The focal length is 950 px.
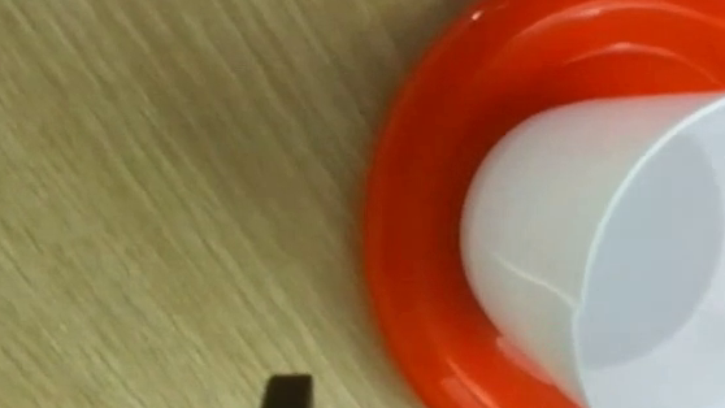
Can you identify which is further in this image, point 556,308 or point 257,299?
point 257,299

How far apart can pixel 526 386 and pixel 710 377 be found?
5.0 cm

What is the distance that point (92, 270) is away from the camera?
228 mm

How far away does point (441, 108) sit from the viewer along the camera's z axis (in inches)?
8.88

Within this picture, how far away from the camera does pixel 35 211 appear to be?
0.224 metres

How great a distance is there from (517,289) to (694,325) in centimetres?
6.7

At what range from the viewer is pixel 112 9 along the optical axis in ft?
0.726

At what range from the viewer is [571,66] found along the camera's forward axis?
0.232m

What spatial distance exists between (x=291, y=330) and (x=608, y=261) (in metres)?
0.080

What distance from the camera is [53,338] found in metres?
0.228

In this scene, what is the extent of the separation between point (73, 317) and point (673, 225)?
0.482 ft

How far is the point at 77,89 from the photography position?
0.222 meters

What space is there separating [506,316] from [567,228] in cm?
4.2

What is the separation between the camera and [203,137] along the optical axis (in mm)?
228

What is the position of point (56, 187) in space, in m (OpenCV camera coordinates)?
(-0.070, -0.003, 0.224)

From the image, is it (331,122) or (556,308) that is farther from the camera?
(331,122)

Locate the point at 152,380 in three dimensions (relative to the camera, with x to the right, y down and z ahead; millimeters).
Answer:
(-51, 43, 233)

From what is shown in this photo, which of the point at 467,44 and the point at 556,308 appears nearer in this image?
the point at 556,308

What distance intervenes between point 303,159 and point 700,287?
0.102 metres

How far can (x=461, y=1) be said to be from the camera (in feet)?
0.767

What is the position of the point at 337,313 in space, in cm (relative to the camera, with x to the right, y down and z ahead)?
(-0.6, 2.8, 23.8)
